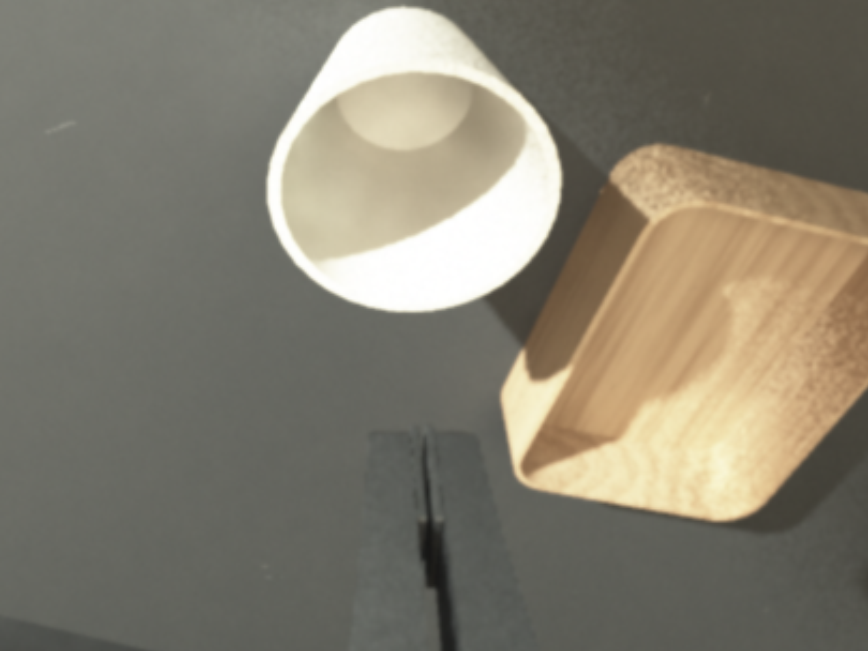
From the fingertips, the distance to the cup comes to 18.6 centimeters.
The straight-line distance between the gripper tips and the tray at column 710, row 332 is 28.4 centimeters.
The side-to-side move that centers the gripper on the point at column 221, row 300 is 7.2 centimeters to the left.
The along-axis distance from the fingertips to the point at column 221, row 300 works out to 19.9 centimeters.
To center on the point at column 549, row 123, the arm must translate right.
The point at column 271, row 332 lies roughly 25.3 centimeters from the fingertips.
